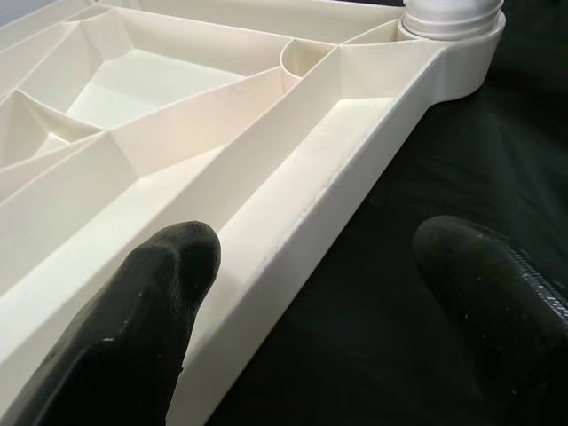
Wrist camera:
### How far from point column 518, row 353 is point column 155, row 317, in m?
Approximately 0.063 meters.

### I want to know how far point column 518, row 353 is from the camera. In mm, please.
Point column 518, row 353 sits about 62 millimeters away.

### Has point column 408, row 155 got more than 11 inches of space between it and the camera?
Nope

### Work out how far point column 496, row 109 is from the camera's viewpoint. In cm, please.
19.4 centimeters or so.

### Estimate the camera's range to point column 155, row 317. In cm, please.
Close to 6.2 centimeters.

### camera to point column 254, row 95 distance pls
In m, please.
Close to 0.196 meters.

